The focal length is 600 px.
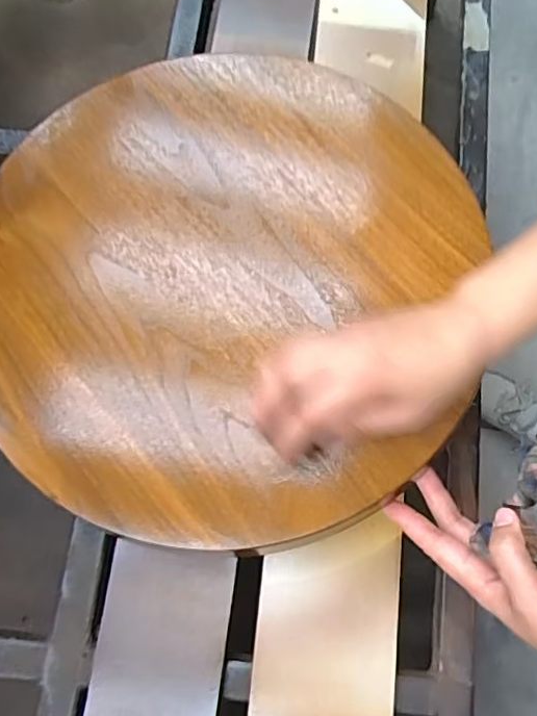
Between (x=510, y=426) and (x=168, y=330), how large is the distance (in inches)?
32.44

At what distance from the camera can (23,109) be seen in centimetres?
99.3

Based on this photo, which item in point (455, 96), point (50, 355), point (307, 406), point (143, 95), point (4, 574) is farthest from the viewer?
point (455, 96)

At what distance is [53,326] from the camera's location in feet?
1.561

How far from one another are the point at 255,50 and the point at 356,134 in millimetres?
234

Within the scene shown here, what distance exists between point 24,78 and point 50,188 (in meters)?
0.571

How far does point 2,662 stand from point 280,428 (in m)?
0.318

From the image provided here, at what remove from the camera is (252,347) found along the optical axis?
469 millimetres

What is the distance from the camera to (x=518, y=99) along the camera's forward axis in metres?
1.365

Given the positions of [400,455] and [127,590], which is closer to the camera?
[400,455]

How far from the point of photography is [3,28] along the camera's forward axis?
0.959 metres

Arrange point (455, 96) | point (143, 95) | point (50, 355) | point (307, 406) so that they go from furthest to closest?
point (455, 96) → point (143, 95) → point (50, 355) → point (307, 406)

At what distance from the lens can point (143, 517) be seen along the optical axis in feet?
1.379

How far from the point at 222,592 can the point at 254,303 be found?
23.9 centimetres

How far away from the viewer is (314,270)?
47.3 centimetres

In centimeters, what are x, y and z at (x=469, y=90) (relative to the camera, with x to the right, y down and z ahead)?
(21.8, -28.6, 63.2)

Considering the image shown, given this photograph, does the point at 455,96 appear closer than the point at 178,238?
No

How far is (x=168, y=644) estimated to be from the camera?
1.578 ft

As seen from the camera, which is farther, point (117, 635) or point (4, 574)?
point (4, 574)

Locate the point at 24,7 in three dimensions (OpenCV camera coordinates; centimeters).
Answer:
(-36.6, -53.2, 99.2)

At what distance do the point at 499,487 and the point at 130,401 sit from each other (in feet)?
3.022

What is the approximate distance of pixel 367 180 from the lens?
1.601 feet

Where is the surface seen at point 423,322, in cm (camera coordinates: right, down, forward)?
(10.6, -2.4, 39.6)
